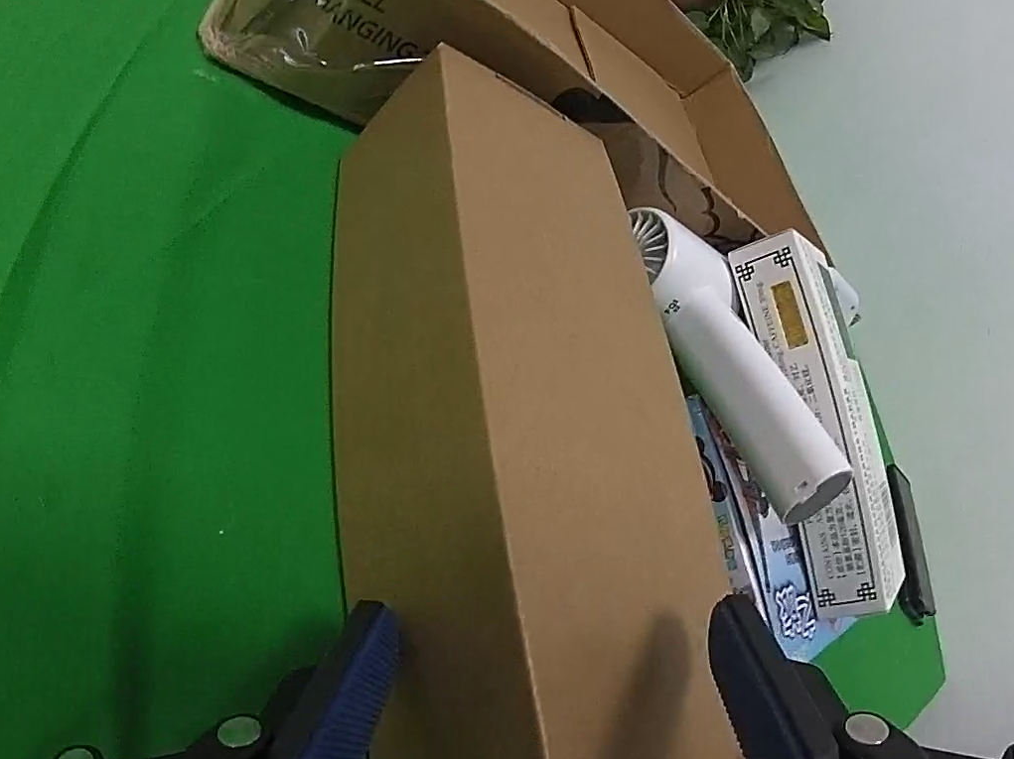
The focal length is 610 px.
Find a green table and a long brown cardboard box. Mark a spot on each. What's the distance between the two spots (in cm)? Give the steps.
Green table: pixel (55, 356), depth ~ 10.6 cm
Long brown cardboard box: pixel (532, 477), depth ~ 12.0 cm
Offset in the image plane ~ 11.6 cm
Depth offset = 12.0 - 10.6 = 1.4 cm
Straight-line distance = sqrt(offset in the image plane**2 + depth offset**2) = sqrt(11.6**2 + 1.4**2) = 11.7 cm
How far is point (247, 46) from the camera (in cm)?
15.6
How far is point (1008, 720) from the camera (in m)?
0.532
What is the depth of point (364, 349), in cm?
14.9
